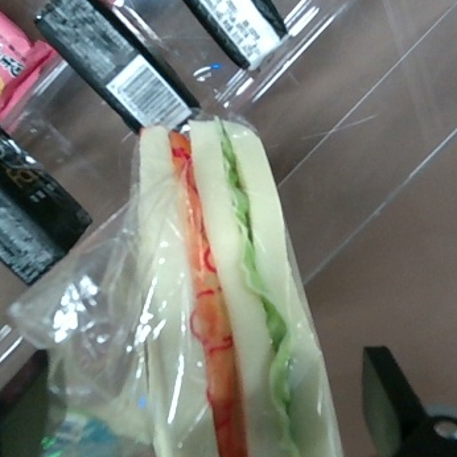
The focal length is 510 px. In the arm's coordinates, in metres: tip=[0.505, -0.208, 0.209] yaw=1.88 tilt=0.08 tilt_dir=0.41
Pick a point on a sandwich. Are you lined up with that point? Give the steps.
Sandwich: pixel (239, 400)
Going straight down, the gripper lands at: (218, 352)
Gap right in the image ≈ 0.007 m
Gap up in the image ≈ -0.012 m
Image right, in the arm's axes = (cos(yaw), sin(yaw)) = (cos(1.88), sin(1.88)) = (-0.304, 0.953)
Image up, in the arm's axes = (-sin(yaw), cos(yaw)) = (-0.953, -0.304)
Move = gap right × image right + gap up × image up = 0.007 × (-0.304, 0.953) + (-0.012) × (-0.953, -0.304) = (0.009, 0.010) m
Target = tip + move = (0.505, -0.208) + (0.009, 0.010) = (0.514, -0.198) m
Distance to move = √(0.009² + 0.010²) = 0.013 m
Lined up (within 0.02 m)? 0.013 < 0.02, so yes
